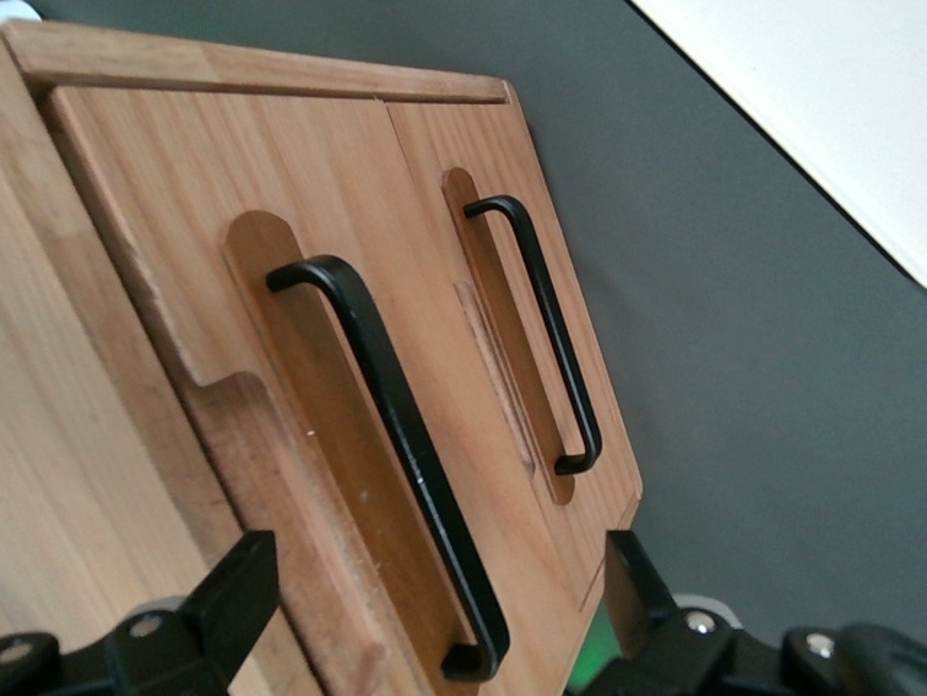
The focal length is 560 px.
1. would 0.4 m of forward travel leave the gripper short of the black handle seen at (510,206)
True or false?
False.
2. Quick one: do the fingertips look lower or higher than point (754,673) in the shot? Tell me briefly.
The fingertips are higher in the shot.
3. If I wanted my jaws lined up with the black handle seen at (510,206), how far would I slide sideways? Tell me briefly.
0.031 m right, approximately.
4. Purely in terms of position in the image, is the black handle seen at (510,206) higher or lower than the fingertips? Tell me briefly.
In the image, the black handle seen at (510,206) appears higher than the fingertips.
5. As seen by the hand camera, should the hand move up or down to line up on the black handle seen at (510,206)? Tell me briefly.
Up, toward the black handle seen at (510,206).
